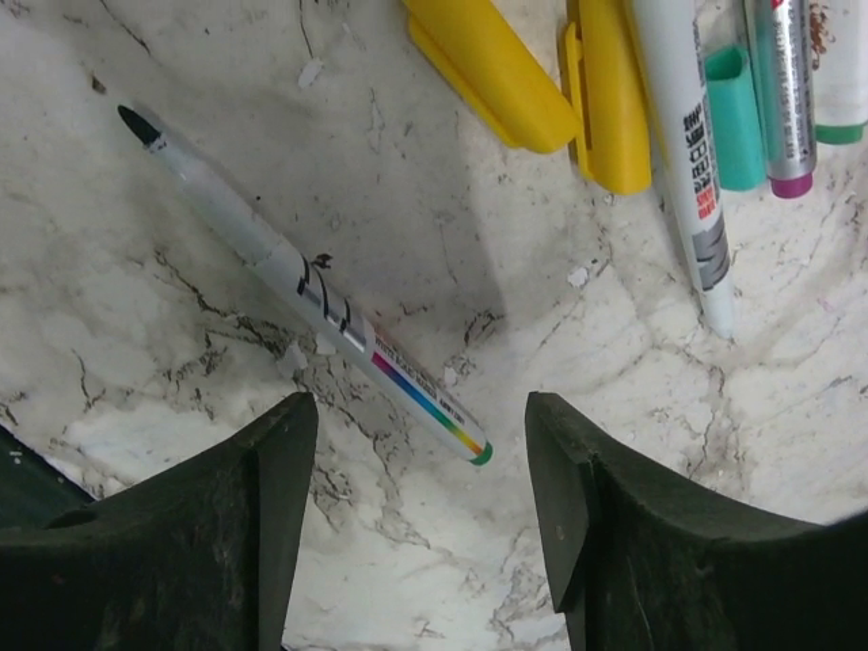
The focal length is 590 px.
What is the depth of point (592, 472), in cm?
9.1
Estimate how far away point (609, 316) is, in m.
0.167
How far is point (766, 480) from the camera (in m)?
0.258
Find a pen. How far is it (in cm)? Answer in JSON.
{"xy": [278, 265], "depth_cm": 12.2}
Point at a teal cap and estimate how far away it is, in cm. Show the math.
Location: (738, 141)
Endpoints: (724, 48), (745, 190)
Apparent span = √((745 - 724)² + (190 - 48)²) = 144 px
Real span ≈ 3.1 cm
Distance = focal length × real span / apparent span = 590 × 3.1 / 144 = 12.7 cm
